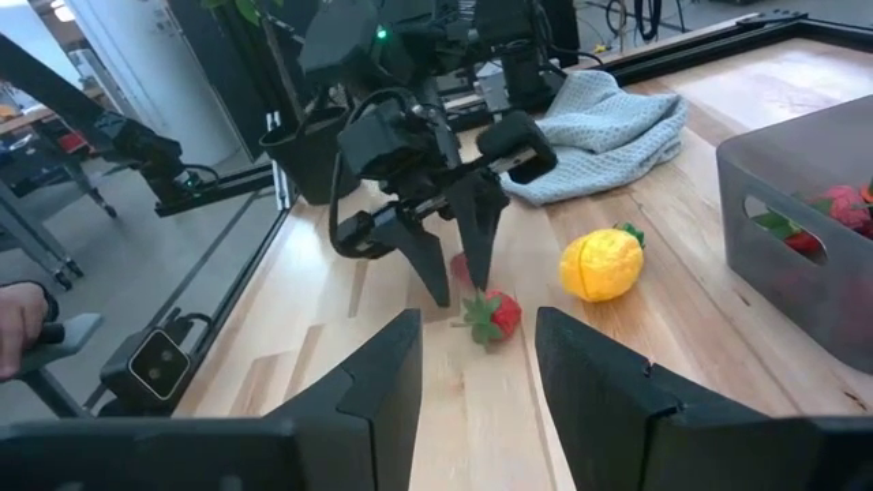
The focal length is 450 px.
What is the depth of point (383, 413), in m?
0.063
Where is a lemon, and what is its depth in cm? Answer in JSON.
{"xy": [602, 259], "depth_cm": 28.5}
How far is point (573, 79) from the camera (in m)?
0.590
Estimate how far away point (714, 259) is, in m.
0.310
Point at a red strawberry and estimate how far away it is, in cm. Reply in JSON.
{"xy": [493, 315], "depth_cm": 29.9}
